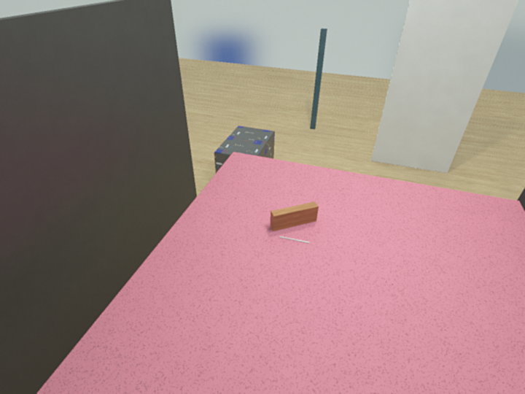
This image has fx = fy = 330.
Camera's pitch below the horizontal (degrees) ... 37
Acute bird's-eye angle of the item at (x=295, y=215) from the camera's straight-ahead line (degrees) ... 70
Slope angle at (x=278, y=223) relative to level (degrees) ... 90
